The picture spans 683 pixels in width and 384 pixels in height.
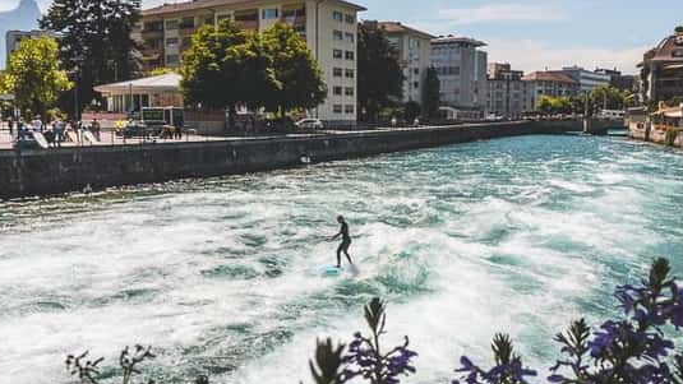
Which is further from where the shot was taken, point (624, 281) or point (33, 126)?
point (33, 126)

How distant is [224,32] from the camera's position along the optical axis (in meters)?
55.7

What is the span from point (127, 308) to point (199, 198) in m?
17.5

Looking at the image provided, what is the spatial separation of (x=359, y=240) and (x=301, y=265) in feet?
11.0

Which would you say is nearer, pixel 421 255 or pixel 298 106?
pixel 421 255

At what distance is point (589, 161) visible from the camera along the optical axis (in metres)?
53.6

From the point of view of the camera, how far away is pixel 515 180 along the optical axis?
39.1 meters

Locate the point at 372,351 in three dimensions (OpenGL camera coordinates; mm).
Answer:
(122, -634, -2706)

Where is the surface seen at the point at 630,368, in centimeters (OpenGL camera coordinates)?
(113, -69, -264)

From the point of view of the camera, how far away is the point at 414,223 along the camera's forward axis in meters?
24.0

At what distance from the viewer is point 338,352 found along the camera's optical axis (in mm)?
1666

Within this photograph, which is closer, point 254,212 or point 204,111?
point 254,212

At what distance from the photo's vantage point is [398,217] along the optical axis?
25406mm

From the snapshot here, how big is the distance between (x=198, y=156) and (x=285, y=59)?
64.0ft

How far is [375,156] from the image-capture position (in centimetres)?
6041

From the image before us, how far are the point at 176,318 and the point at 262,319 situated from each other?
165 cm

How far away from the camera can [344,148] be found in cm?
5694

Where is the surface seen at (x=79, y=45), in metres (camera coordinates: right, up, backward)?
(-29.07, 16.32, -77.05)

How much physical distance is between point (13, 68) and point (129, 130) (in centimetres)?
1851

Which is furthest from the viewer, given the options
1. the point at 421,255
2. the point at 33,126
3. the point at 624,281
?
the point at 33,126

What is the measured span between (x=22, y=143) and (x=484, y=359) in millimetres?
27556

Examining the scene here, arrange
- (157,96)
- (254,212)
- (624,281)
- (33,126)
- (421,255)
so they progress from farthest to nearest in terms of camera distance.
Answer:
(157,96), (33,126), (254,212), (421,255), (624,281)

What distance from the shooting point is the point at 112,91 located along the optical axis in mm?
53470
